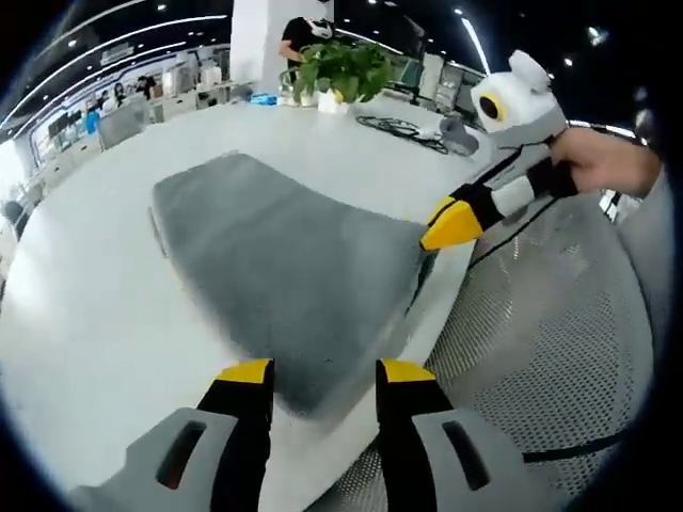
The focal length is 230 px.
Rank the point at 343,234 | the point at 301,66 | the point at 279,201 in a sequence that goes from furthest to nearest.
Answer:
1. the point at 301,66
2. the point at 279,201
3. the point at 343,234

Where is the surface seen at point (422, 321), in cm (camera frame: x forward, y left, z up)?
(18.3, -7.8, -5.6)

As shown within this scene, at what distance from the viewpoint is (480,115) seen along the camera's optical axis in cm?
14.6

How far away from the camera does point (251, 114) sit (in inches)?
24.32

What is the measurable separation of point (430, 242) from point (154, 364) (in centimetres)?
23.5

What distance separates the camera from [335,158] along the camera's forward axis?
1.246 feet

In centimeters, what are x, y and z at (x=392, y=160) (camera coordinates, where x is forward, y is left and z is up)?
(41.0, -11.8, 19.5)

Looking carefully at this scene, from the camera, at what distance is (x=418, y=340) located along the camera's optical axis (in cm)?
17.0

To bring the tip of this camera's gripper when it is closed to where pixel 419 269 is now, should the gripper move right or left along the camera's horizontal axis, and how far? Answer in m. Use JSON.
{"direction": "right", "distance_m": 0.076}

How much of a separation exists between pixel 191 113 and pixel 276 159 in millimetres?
824

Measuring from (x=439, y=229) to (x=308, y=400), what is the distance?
0.474ft

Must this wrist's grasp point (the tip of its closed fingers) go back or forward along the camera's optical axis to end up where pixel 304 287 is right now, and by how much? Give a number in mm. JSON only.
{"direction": "forward", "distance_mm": 49}

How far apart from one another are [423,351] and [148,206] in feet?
1.288

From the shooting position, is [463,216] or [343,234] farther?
[343,234]

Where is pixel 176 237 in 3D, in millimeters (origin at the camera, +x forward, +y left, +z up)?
(193, 162, 22)

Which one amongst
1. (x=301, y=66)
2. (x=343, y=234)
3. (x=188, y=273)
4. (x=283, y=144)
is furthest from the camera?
(x=301, y=66)

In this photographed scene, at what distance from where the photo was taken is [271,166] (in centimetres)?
33.5

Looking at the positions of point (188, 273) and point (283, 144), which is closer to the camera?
point (188, 273)

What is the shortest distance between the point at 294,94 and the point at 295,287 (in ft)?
2.333

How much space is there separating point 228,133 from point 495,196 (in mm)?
578

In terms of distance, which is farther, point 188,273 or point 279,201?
point 279,201

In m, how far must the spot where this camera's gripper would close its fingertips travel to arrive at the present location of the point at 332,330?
0.027

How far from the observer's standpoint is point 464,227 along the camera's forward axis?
139 millimetres

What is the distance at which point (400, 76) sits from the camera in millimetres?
1343

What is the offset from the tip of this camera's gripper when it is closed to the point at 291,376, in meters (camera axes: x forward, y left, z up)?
(0.002, 0.023, -0.023)

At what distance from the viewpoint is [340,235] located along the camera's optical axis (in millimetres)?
217

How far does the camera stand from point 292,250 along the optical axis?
0.652ft
